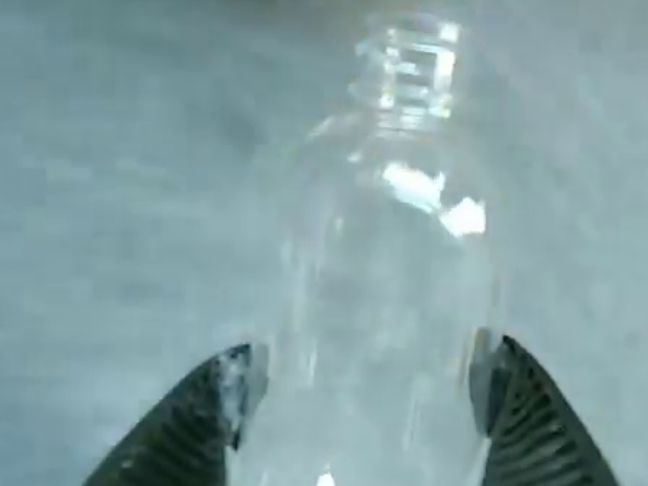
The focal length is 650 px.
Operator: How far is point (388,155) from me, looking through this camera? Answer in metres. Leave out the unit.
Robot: 0.225
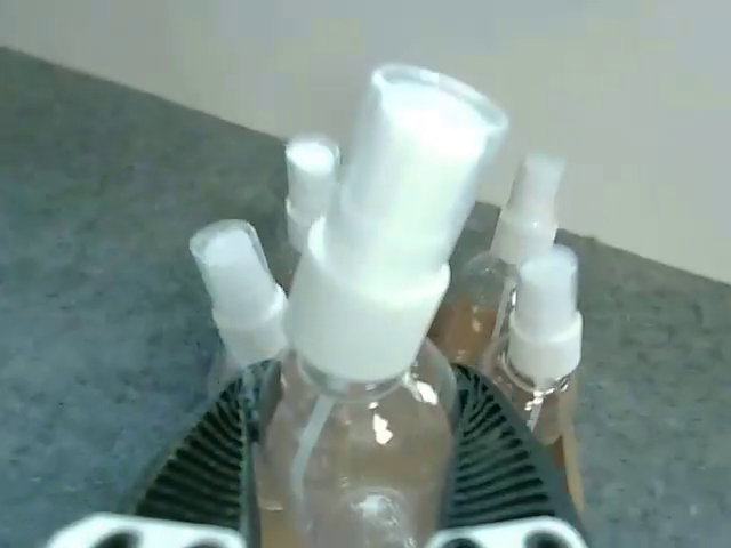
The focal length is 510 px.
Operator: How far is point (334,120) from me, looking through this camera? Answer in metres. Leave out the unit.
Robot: 0.399
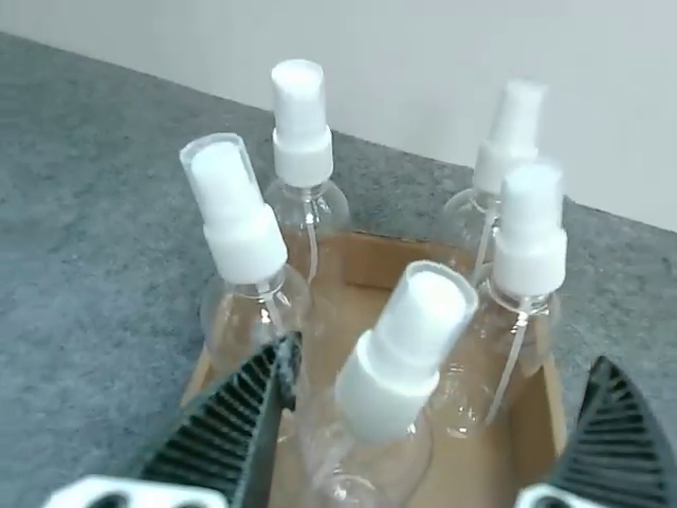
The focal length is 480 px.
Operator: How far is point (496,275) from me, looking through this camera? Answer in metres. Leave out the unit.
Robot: 0.162
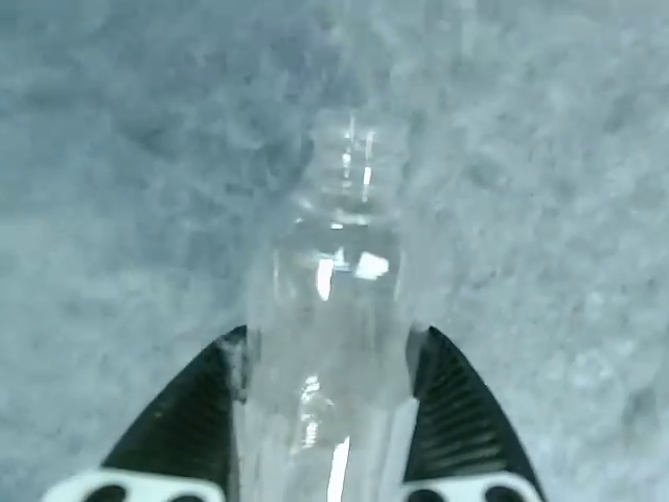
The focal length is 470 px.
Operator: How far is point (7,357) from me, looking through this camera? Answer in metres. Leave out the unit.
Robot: 0.143
